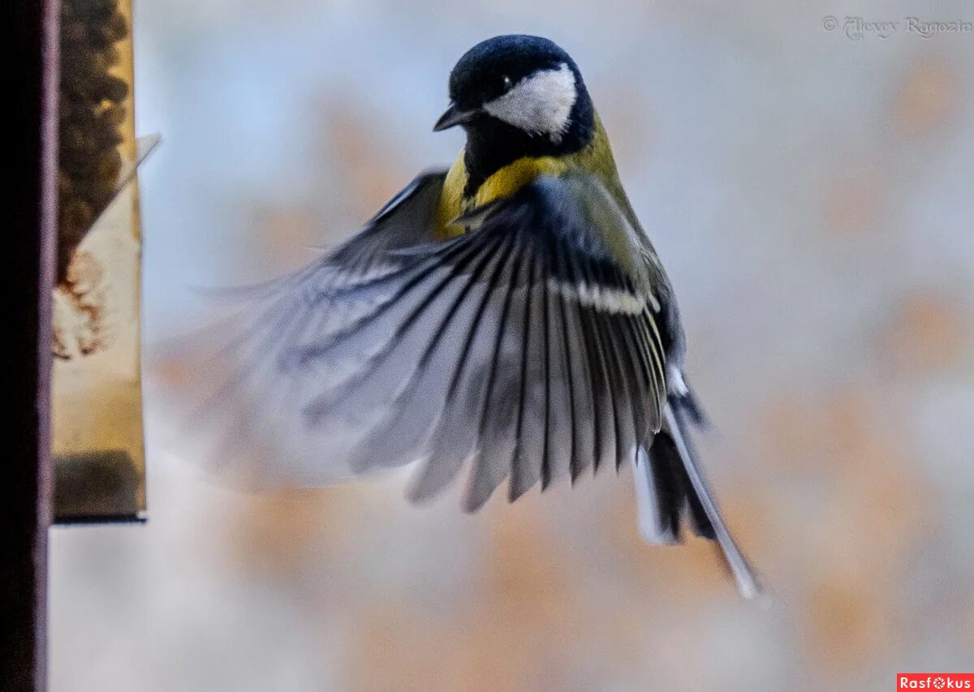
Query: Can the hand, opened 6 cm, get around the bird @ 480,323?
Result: no
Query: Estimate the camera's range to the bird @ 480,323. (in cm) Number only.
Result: 24.1
